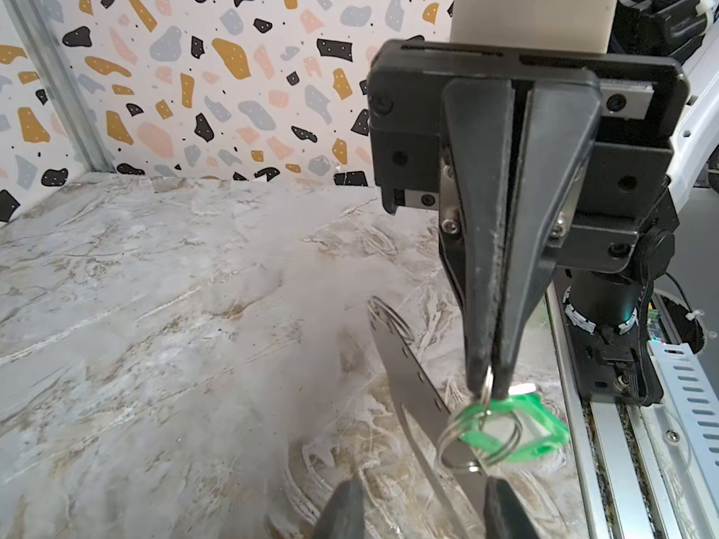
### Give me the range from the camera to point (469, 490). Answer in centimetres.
I'd estimate 29.6 cm.

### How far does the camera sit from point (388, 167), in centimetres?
15.9 cm or so.

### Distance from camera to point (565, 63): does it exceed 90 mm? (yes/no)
yes

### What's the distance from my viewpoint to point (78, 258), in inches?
Roughly 23.0 in.

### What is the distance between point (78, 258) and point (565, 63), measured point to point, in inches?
Estimated: 24.0 in.

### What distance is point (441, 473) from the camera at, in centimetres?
Close to 31.7 cm.

